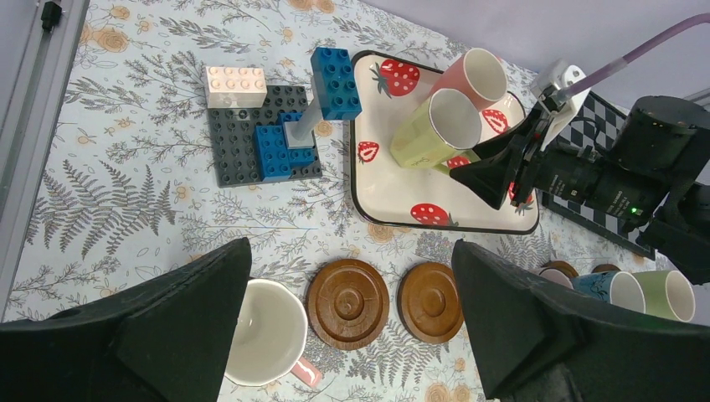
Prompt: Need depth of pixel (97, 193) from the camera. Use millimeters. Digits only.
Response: 366

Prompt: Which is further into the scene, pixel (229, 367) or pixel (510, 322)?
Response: pixel (229, 367)

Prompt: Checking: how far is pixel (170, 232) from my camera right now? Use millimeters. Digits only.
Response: 387

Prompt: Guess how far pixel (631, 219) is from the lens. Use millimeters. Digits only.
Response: 359

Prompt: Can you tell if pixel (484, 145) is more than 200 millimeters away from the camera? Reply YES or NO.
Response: YES.

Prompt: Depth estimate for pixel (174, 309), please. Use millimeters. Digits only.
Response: 84

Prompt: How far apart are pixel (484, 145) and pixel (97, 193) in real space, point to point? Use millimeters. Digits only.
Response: 452

